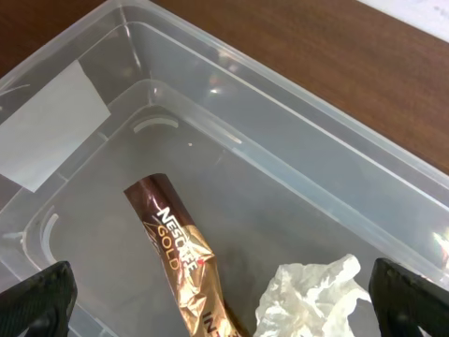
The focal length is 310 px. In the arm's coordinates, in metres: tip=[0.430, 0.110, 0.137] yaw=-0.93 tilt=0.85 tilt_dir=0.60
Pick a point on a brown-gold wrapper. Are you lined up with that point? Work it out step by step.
Brown-gold wrapper: at (188, 257)
Going straight down, the gripper lands at: (216, 287)
Offset right in the image ≈ -0.019 m
Offset up in the image ≈ 0.019 m
Image right, in the arm's axes = (cos(yaw), sin(yaw)) = (cos(-0.93), sin(-0.93)) = (0.598, -0.802)
Image up, in the arm's axes = (-sin(yaw), cos(yaw)) = (0.802, 0.598)
Move = offset right * image right + offset up * image up = -0.019 * (0.598, -0.802) + 0.019 * (0.802, 0.598) = (0.004, 0.027) m
Target = tip + move = (0.430, 0.110) + (0.004, 0.027) = (0.434, 0.137) m
Distance to move = sqrt(0.004^2 + 0.027^2) = 0.027 m
Lined up (within 0.02 m)? 0.027 >= 0.02, so no
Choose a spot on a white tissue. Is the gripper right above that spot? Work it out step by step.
White tissue: at (309, 300)
Going straight down, the gripper lands at: (216, 287)
Offset right in the image ≈ 0.055 m
Offset up in the image ≈ -0.007 m
Image right, in the arm's axes = (cos(yaw), sin(yaw)) = (cos(-0.93), sin(-0.93)) = (0.598, -0.802)
Image up, in the arm's axes = (-sin(yaw), cos(yaw)) = (0.802, 0.598)
Move = offset right * image right + offset up * image up = 0.055 * (0.598, -0.802) + (-0.007) * (0.802, 0.598) = (0.027, -0.048) m
Target = tip + move = (0.430, 0.110) + (0.027, -0.048) = (0.457, 0.062) m
Distance to move = sqrt(0.027^2 + (-0.048)^2) = 0.055 m
Lined up (within 0.02 m)? 0.055 >= 0.02, so no
